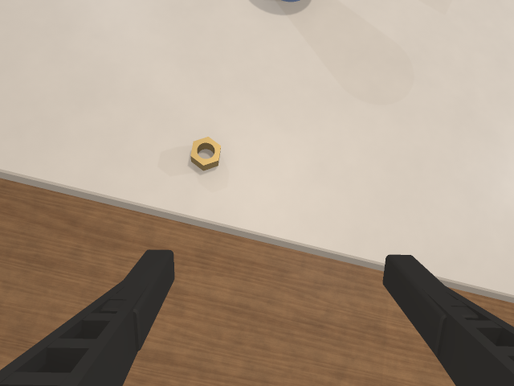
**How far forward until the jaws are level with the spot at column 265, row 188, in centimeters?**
19

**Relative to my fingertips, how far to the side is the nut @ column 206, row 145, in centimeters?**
left by 6

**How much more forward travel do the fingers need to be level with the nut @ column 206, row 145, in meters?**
0.20

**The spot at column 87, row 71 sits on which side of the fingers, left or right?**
left

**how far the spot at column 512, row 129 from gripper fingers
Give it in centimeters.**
40

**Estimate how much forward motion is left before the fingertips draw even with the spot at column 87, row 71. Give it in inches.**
9

